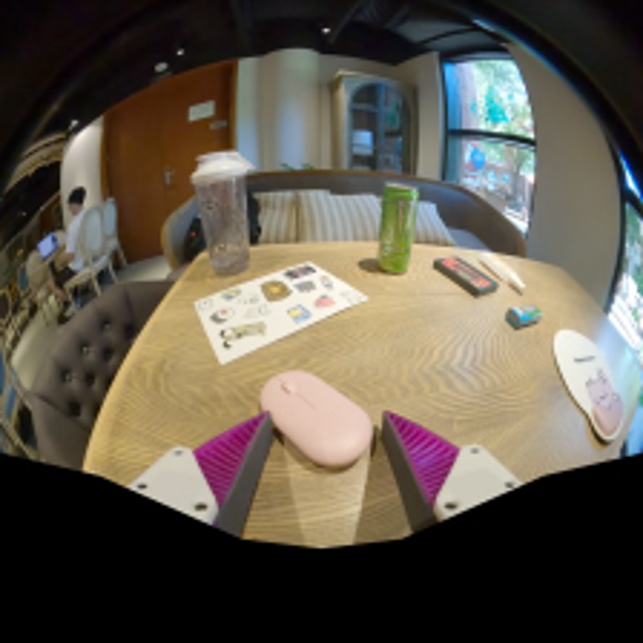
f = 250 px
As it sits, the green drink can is 14.4 cm tall.
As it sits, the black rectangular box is 1.5 cm tall.
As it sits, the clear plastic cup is 20.0 cm tall.
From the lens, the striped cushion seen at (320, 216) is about 107.6 cm away.
